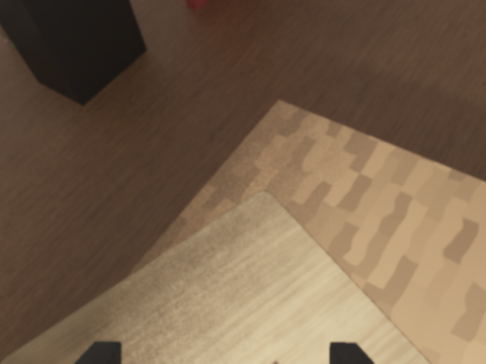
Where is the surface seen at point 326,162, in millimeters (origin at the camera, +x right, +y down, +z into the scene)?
(110, -26, 558)

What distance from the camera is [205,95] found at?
6.382 ft

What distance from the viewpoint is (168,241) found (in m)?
0.52

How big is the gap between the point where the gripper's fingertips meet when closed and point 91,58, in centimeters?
200.6

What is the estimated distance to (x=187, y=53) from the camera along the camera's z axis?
2.14 m

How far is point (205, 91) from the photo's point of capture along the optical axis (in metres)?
1.96

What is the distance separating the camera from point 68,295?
4.743ft

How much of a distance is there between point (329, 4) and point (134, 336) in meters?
2.18

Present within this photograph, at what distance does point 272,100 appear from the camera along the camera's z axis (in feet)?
6.16

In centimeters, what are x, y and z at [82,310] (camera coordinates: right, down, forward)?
(-18.4, 14.8, 47.4)

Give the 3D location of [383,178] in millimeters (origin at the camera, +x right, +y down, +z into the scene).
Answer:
(177, -4, 534)

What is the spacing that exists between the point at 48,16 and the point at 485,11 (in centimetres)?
199.7

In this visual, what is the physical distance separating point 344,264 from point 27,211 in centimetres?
155.7

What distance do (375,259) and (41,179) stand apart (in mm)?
1638

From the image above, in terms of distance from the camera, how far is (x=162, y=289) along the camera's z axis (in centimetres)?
47.8

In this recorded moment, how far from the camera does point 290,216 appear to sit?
515 millimetres

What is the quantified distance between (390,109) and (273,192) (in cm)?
139.4

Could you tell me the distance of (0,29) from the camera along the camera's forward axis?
7.371 feet

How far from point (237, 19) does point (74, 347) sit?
2.10m
